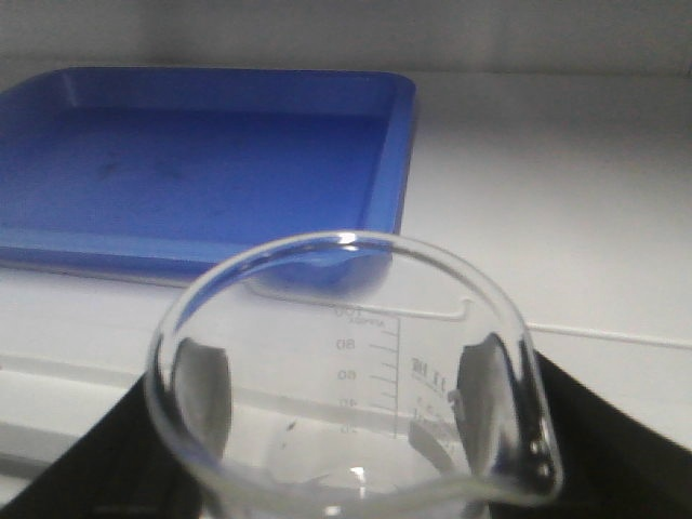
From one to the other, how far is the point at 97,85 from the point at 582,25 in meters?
0.44

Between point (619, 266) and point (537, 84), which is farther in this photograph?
point (537, 84)

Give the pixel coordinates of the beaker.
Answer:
[357, 315]

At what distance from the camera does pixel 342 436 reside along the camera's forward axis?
0.632 feet

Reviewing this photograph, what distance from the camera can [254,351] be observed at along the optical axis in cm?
13.1

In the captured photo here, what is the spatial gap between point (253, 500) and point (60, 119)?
0.46 meters

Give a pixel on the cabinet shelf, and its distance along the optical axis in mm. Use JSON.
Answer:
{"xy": [562, 184], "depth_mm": 349}

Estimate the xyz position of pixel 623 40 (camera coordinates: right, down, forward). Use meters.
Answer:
(0.260, -0.190, 0.508)

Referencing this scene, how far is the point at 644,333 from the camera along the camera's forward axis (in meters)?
0.24

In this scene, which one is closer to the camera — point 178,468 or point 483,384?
point 178,468

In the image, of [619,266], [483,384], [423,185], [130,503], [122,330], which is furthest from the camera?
[423,185]

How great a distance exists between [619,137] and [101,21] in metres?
0.53

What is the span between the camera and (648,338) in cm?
23.5

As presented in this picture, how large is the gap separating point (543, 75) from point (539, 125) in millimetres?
127

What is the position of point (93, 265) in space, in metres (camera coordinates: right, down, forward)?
(-0.131, 0.012, 0.278)

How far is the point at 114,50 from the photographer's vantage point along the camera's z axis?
599mm

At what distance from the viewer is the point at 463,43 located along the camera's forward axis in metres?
0.53

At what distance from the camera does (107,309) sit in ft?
0.84

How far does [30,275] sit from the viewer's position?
281 mm
